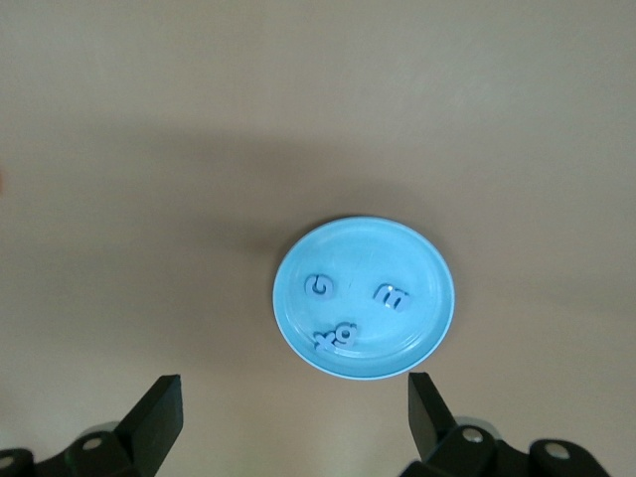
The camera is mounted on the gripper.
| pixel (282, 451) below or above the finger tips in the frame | below |
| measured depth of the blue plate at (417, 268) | 422 mm |
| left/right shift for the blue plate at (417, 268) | 120 mm right |
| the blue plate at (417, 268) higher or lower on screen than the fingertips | higher |
